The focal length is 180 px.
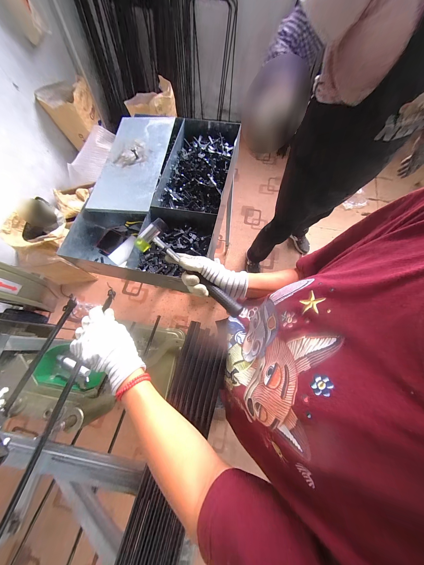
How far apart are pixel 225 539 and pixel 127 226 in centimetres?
69.5

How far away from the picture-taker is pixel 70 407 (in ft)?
1.140

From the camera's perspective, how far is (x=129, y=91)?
180.6 cm

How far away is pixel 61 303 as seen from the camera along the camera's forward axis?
4.399 feet

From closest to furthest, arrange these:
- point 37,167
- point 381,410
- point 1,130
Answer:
point 381,410
point 1,130
point 37,167

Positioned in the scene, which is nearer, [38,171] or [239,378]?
[239,378]

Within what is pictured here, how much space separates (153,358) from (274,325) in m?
1.015

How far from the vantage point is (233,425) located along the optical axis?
31.2 cm

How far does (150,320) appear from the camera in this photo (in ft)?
4.390

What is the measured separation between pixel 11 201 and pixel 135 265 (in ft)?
5.412

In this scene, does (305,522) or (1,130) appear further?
(1,130)

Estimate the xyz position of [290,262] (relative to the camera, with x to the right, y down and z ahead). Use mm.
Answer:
(635, -160, 1494)

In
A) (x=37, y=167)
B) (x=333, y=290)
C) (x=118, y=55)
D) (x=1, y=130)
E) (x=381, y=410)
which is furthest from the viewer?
(x=118, y=55)

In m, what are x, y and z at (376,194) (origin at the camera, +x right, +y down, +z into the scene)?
(1.547, -0.826, 1.729)

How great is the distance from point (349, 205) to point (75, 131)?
2.318m

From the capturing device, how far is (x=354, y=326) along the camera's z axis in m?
0.162

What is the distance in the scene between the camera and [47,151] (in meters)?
1.399

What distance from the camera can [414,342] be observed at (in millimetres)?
123

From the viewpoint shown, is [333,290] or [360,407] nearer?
[360,407]

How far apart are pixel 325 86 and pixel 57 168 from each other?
6.119 feet

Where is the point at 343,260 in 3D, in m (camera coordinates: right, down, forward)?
(0.168, -0.029, 0.236)

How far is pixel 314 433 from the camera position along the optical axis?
0.474 ft

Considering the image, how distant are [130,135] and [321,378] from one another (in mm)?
849
